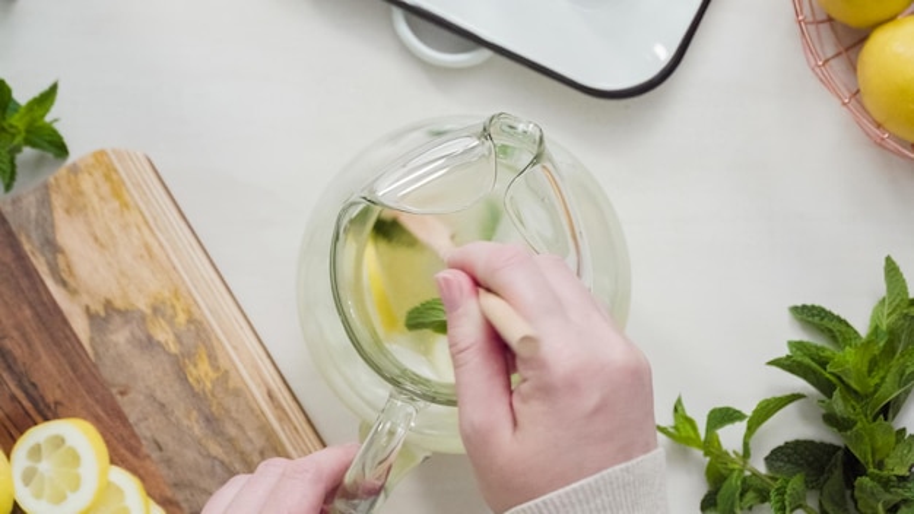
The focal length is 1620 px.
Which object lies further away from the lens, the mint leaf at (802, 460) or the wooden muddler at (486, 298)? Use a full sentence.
As for the mint leaf at (802, 460) and the wooden muddler at (486, 298), the farther away is the mint leaf.

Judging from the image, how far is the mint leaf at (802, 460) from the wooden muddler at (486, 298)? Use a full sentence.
The actual distance between the mint leaf at (802, 460) and the wooden muddler at (486, 298) is close to 317 mm.

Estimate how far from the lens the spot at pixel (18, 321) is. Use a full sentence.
The distance from the camera to the spot at pixel (18, 321) is 947 mm.

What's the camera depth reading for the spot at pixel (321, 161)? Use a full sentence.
From the viewpoint of this photo, the spot at pixel (321, 161) is 1016 mm away.

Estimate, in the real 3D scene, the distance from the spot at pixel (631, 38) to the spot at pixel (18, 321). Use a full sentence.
The straight-line distance between the spot at pixel (631, 38) and the spot at pixel (18, 321) is 407 mm.

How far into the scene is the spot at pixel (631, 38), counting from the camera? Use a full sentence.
The spot at pixel (631, 38) sits 1000 mm from the camera.

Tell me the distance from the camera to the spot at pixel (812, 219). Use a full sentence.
The estimated depth of the spot at pixel (812, 219) from the camera is 1024 mm.

